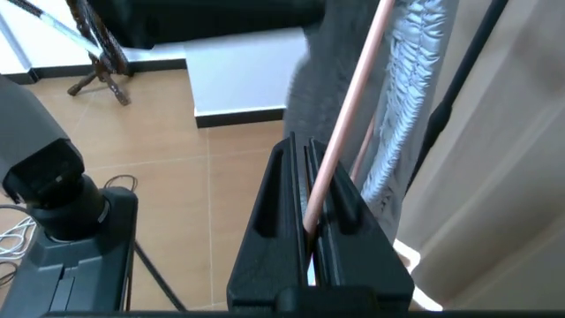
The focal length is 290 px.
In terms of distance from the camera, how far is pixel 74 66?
2266 millimetres

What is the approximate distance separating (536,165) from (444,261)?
0.399 metres

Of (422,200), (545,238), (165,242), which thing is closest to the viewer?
(545,238)

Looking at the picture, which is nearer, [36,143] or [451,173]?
[36,143]

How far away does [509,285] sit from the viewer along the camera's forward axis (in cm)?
61.2

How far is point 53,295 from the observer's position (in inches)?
14.78

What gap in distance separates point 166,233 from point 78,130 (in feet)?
3.584

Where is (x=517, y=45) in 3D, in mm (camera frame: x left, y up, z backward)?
(-406, 196, -484)

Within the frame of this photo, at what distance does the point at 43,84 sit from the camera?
2255 millimetres

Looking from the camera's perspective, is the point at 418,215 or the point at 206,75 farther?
the point at 206,75

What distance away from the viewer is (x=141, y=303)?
3.474 ft

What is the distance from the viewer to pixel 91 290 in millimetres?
381

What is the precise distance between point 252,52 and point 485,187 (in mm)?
1329

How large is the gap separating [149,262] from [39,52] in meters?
2.057

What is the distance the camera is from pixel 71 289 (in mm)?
381

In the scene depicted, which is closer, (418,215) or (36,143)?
(36,143)

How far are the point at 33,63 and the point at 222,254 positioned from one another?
2273mm

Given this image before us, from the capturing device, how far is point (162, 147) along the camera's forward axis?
5.577 ft

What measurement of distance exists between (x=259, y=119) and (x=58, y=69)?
1.751 meters

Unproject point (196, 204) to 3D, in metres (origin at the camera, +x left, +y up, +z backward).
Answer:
(0.412, -0.218, -1.395)

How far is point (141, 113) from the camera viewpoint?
195.8 centimetres

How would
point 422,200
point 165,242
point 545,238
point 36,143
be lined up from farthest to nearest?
point 165,242, point 422,200, point 545,238, point 36,143

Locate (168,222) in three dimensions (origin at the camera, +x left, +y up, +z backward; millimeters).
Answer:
(523, -289, -1322)
